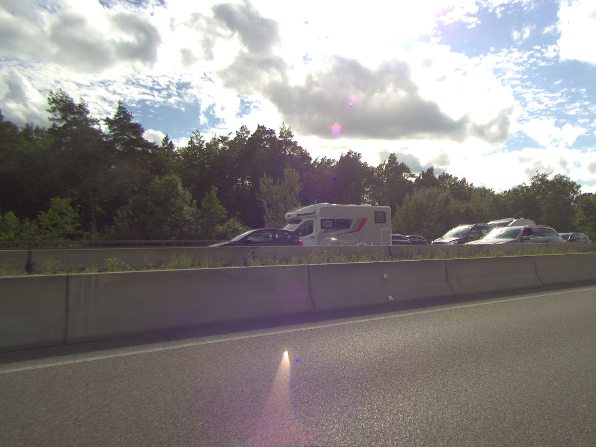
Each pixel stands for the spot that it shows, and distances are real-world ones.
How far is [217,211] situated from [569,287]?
29.4 meters

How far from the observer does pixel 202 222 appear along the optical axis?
115ft

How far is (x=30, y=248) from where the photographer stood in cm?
577

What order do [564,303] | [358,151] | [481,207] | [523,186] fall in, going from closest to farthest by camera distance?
[564,303] → [481,207] → [523,186] → [358,151]

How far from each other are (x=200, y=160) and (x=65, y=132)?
1716cm

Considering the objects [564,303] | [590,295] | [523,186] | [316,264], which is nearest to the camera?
[316,264]

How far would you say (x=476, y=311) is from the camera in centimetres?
635

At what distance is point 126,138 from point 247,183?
18193 mm

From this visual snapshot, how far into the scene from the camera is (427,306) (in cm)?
673

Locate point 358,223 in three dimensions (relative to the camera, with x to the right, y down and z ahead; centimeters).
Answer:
(325, 1, 1934)

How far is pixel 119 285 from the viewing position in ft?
16.7

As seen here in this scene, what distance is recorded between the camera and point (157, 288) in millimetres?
5347

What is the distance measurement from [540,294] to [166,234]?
95.3 feet

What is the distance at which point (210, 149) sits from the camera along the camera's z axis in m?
51.9

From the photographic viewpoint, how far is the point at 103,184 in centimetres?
4605

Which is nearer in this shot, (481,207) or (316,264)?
(316,264)

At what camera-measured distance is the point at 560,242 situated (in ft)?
41.4

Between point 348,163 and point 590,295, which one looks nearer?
point 590,295

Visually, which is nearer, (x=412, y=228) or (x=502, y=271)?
(x=502, y=271)

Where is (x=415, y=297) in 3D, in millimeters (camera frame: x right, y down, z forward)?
(2408, 1439, 7329)

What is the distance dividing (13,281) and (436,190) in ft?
155

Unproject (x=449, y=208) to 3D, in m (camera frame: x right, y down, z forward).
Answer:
(20.43, -1.98, 48.19)

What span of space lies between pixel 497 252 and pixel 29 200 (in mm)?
49852
